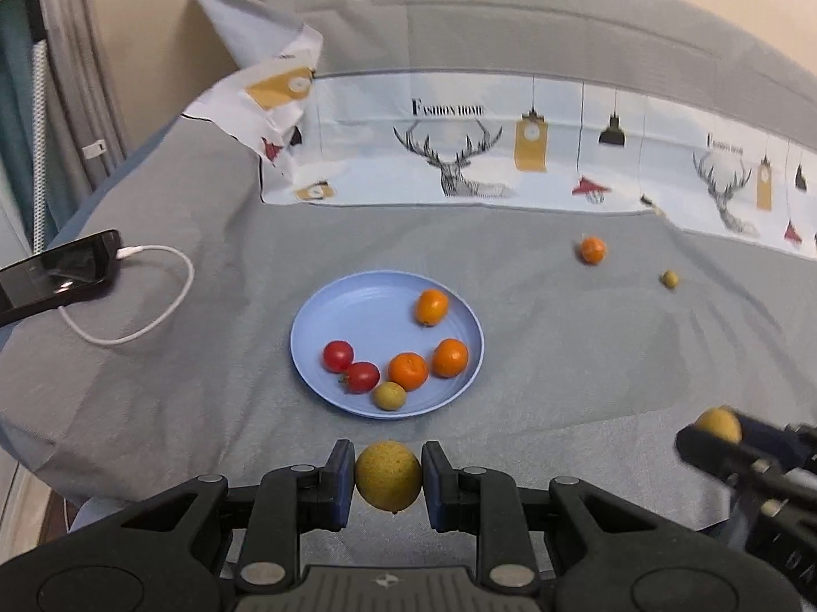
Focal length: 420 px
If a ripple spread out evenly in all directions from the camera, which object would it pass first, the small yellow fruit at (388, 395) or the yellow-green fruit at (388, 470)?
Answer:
The yellow-green fruit.
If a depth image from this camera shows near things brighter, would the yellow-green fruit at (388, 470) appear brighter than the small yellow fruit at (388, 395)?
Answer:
Yes.
